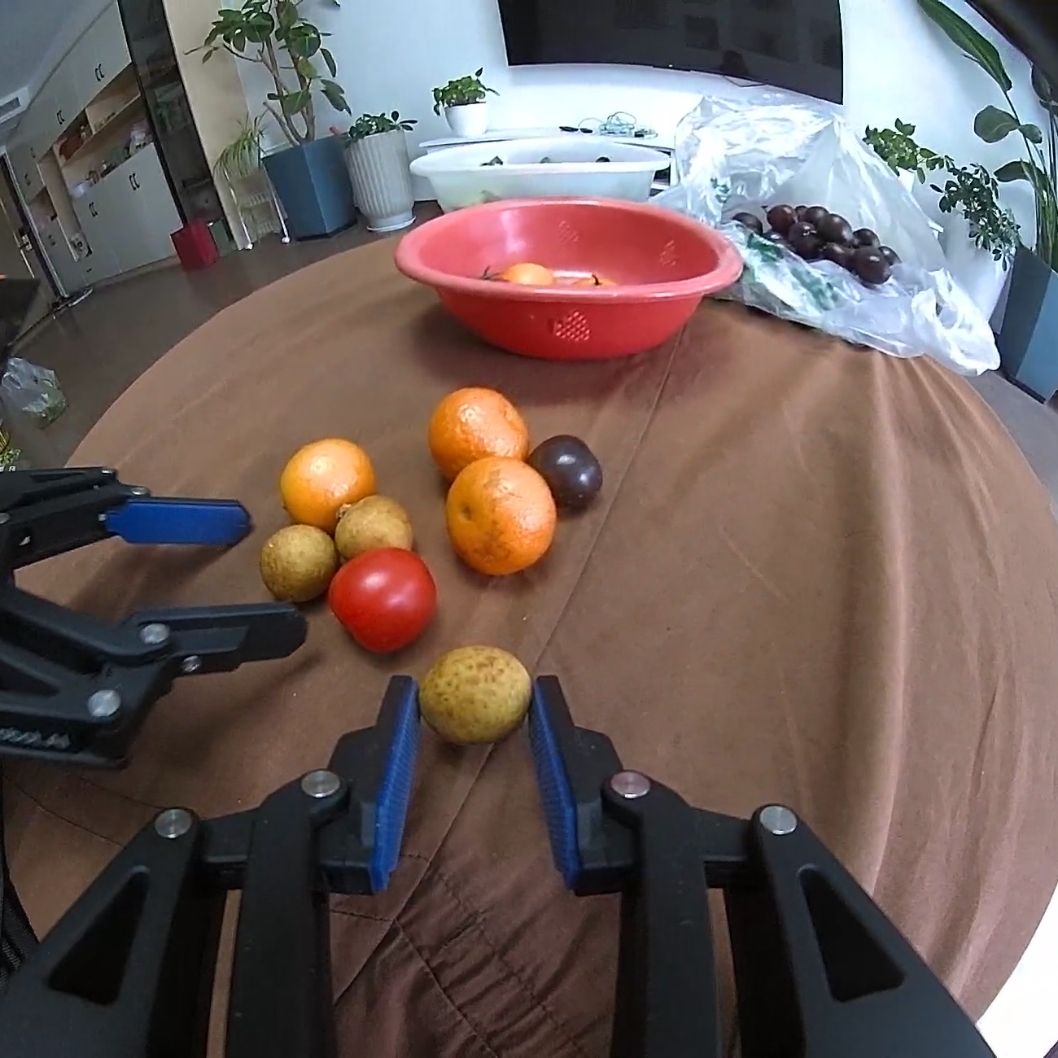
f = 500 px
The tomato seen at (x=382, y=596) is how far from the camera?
Approximately 143 millimetres.
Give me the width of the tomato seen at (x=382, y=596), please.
Approximately 30 millimetres.
